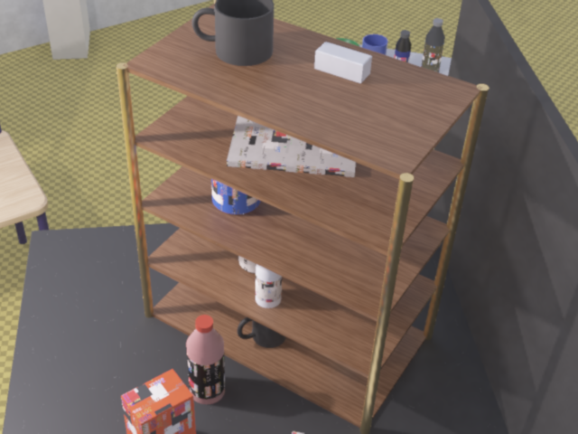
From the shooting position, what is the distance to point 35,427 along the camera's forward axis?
148.4cm

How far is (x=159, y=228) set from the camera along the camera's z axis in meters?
1.881

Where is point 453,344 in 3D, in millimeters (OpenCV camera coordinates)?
(320, 248, 1664)

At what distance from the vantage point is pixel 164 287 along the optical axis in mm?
1748

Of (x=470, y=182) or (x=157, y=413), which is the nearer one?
(x=157, y=413)

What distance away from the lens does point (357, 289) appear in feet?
4.467

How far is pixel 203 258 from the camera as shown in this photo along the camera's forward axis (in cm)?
160.3

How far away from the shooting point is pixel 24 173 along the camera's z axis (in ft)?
7.915

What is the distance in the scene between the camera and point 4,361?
2480mm

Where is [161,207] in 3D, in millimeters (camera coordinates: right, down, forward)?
(-226, -17, 1492)

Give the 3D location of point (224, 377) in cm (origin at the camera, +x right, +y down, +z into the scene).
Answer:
(-11.6, 28.9, 152.8)

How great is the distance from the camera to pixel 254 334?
5.319 ft

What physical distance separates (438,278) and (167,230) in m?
0.634

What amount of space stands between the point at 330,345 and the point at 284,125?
0.439 metres

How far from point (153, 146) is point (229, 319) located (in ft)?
1.452

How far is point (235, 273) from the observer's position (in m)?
1.576

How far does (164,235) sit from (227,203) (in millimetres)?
437

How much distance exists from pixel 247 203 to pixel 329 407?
0.398m

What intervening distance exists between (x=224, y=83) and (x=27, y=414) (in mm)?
703
